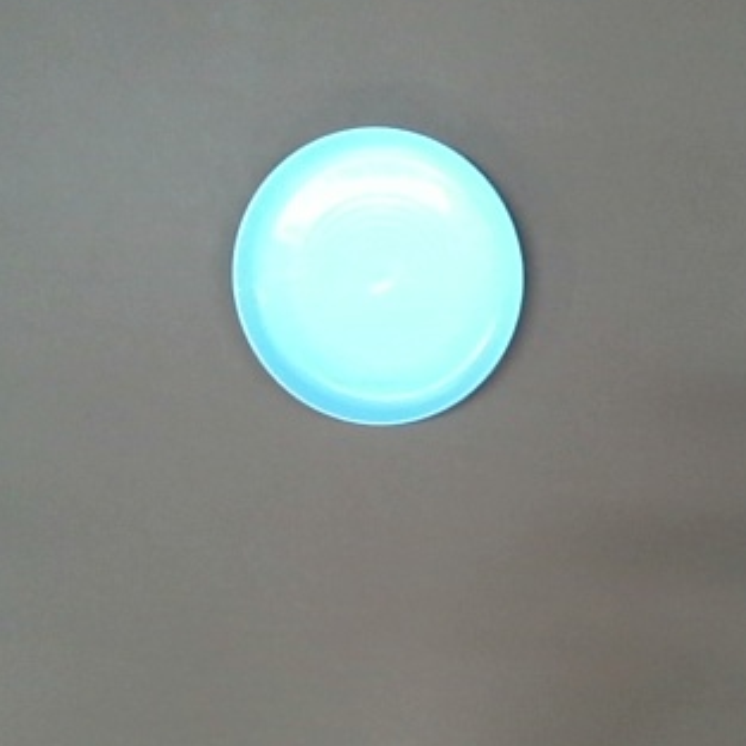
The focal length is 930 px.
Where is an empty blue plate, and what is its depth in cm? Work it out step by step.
Location: (382, 277)
Edge pixels: (378, 127), (378, 425)
Apparent size = 425 - 127 = 298 px
Actual size ≈ 18.5 cm
Depth = focal length · actual size / apparent size = 930 · 18.5 / 298 = 57.7 cm
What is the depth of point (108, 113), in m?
0.588
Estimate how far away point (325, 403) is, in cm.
60.4
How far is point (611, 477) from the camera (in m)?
0.619
